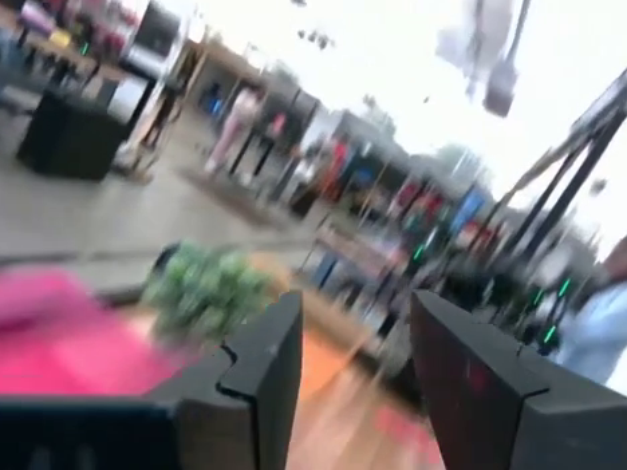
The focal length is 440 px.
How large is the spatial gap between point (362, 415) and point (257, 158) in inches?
208.23

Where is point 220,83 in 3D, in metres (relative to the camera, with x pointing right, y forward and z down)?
(-1.184, 5.560, -1.930)

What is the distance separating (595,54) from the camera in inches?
156.53

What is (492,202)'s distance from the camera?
381.2cm

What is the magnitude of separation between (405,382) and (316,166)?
4.925 meters

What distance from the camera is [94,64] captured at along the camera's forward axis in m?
3.605

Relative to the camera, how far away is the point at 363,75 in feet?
17.292

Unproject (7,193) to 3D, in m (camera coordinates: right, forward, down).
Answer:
(-1.870, 2.677, -0.254)

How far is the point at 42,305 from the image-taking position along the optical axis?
0.431 m

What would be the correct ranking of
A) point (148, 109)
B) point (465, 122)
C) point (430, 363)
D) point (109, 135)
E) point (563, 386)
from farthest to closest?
point (465, 122) > point (148, 109) > point (109, 135) > point (430, 363) > point (563, 386)

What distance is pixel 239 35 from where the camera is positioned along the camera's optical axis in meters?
5.439

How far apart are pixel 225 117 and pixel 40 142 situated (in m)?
2.771

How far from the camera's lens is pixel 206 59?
18.119ft

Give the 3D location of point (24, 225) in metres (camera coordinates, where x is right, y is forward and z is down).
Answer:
(-1.604, 2.433, -0.052)

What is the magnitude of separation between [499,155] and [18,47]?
462.1 centimetres

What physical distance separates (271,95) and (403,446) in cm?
536.7

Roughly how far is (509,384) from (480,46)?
5.400 m

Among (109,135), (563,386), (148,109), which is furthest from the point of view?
(148,109)

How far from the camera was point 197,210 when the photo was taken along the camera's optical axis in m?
4.392

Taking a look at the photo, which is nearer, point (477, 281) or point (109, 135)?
point (477, 281)

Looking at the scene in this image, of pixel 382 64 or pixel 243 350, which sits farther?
pixel 382 64

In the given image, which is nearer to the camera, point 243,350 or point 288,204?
point 243,350

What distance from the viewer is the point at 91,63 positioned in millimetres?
3579
